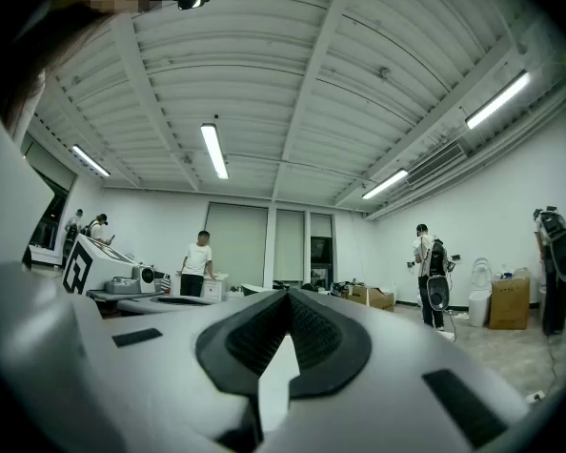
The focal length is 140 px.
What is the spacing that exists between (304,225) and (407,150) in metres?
2.952

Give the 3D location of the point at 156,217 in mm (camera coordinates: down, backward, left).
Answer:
(-191, -3187, 3400)

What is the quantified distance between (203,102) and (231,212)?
2.647m

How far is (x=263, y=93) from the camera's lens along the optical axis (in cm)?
133.0

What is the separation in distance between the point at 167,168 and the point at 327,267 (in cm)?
484.0

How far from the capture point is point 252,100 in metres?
1.417

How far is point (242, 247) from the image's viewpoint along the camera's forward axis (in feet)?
11.634

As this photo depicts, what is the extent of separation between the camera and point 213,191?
11.253 feet

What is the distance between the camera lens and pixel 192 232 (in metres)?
3.342

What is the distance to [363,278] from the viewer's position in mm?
3718

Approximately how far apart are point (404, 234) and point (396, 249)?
48.2cm

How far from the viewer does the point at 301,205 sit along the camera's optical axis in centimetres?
403.5

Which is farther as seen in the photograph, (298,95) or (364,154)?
(364,154)

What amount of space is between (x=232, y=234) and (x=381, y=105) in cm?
385.2

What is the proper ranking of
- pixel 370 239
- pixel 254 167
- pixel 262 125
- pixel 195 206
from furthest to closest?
1. pixel 370 239
2. pixel 195 206
3. pixel 254 167
4. pixel 262 125

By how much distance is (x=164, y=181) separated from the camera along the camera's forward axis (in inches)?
126.80

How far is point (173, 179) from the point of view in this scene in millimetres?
3170

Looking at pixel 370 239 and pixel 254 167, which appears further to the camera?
pixel 370 239

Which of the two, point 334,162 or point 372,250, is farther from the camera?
point 372,250

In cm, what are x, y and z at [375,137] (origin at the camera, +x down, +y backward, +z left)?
(-138.8, -177.8, -145.7)

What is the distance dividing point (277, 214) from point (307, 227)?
2.913 ft

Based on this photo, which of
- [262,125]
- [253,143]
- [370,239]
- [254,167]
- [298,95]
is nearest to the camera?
[298,95]

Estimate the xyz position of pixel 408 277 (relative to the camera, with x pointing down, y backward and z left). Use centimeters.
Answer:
(132.2, -282.4, -313.6)
